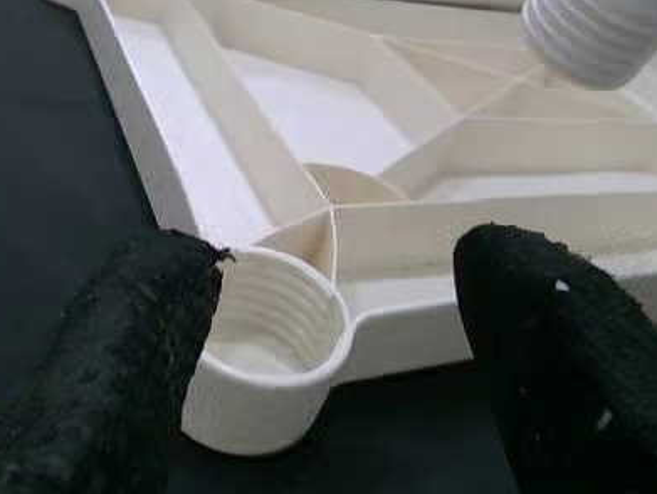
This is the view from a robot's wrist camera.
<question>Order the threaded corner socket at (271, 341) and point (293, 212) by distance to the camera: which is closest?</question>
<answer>the threaded corner socket at (271, 341)</answer>
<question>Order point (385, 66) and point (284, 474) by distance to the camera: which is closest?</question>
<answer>point (284, 474)</answer>
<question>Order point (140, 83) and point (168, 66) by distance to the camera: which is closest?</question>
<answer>point (140, 83)</answer>
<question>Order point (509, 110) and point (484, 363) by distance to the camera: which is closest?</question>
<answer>point (484, 363)</answer>
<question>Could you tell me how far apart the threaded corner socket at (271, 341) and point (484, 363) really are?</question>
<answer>12.4 cm</answer>
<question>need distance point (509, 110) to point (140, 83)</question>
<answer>21.1 cm</answer>
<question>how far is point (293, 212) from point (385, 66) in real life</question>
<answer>16.4 cm</answer>
